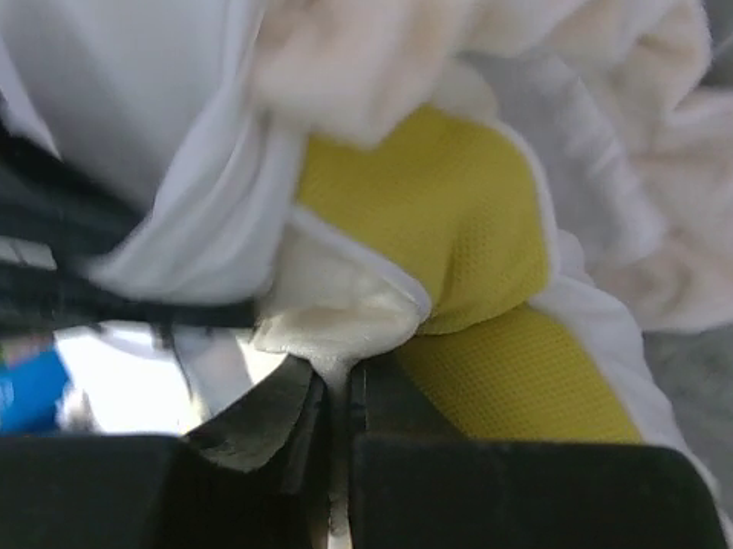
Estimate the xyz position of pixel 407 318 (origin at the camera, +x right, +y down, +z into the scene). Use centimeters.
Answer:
(0.7, 0.8, 10.7)

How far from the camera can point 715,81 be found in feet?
0.56

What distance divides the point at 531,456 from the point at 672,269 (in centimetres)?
16.8

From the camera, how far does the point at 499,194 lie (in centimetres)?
11.2

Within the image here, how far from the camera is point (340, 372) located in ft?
0.34

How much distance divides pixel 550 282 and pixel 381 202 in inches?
1.81

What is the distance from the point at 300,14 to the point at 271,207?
0.103 ft

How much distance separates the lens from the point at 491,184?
0.364ft

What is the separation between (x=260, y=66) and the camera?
94 mm

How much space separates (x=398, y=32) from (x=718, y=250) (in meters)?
0.13

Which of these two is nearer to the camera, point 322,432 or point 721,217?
point 322,432

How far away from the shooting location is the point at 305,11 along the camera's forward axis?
0.10 m

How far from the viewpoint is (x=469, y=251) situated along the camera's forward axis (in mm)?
112

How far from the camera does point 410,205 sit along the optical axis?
0.10m

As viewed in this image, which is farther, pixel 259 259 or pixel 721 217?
pixel 721 217

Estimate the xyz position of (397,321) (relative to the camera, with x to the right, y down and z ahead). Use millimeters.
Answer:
(5, 8, 107)

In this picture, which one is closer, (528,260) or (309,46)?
(309,46)
